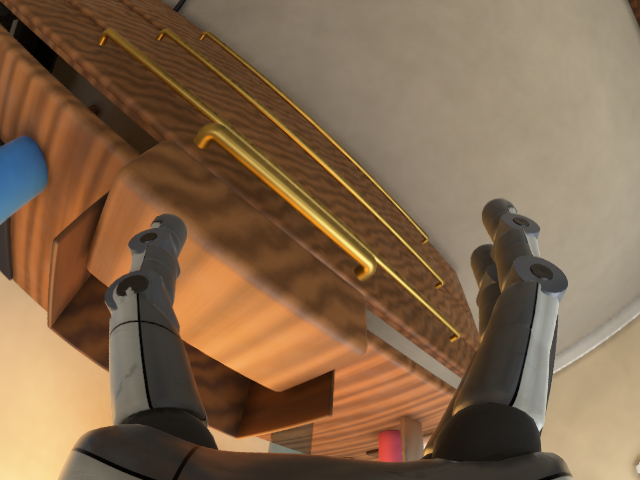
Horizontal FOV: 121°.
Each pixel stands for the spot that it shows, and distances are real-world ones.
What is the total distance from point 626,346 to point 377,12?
2.631 m

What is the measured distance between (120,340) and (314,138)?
86.8 cm

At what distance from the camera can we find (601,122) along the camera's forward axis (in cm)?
83.9

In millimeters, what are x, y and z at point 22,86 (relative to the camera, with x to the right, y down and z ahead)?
(-429, -221, 243)

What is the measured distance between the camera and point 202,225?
0.672 feet

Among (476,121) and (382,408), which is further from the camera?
(476,121)

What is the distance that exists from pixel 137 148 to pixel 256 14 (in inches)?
29.31

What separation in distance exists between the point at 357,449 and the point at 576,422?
1886mm

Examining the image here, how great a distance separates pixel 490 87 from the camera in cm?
87.2

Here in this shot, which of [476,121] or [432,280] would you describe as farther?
[476,121]

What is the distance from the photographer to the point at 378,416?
639mm

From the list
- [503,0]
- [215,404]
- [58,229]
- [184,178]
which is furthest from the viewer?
[503,0]

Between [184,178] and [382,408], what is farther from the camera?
[382,408]

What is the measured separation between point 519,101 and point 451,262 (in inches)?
30.55

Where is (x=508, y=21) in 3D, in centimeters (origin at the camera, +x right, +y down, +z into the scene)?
(65.8, -76.3, 71.7)

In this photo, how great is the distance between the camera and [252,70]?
717 millimetres

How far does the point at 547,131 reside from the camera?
0.921 meters

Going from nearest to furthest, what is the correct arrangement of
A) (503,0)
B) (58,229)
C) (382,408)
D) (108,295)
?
1. (108,295)
2. (58,229)
3. (382,408)
4. (503,0)

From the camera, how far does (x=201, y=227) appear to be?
0.668ft

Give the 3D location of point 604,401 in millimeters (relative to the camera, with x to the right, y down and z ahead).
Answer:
(2007, 1139, 1236)

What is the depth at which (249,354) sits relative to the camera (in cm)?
27.5

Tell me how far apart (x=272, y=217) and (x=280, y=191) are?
205mm

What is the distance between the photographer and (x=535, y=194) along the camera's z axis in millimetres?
1082
